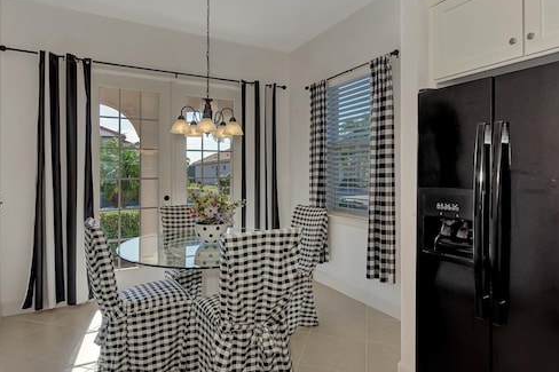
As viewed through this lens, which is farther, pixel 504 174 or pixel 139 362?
pixel 139 362

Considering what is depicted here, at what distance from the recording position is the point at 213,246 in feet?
8.75

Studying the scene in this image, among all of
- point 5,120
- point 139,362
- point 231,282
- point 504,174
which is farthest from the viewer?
point 5,120

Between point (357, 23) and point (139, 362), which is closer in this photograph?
point (139, 362)

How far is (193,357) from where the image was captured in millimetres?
2304

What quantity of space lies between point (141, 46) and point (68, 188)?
1.66 metres

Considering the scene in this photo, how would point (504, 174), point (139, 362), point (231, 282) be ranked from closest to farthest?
point (504, 174) → point (231, 282) → point (139, 362)

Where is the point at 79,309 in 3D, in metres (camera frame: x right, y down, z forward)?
(-1.86, 1.15, 3.37)

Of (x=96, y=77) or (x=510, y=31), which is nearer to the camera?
(x=510, y=31)

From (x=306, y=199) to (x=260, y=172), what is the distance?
26.0 inches

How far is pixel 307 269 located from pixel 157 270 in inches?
74.2

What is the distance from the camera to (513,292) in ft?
5.09

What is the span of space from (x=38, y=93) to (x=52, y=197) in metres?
0.98

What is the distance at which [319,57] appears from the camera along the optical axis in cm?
422

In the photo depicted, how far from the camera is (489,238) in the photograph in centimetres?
157

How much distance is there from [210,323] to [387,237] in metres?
1.75

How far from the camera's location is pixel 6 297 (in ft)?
10.6

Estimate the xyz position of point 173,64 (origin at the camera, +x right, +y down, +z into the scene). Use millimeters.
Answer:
(-1188, -1361, 3996)

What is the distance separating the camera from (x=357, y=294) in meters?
3.70

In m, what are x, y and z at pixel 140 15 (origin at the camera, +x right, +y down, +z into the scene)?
(-1.42, -1.74, 3.62)

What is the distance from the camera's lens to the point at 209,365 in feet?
6.88

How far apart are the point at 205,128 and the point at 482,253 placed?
6.35 feet

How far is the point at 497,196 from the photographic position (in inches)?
60.9
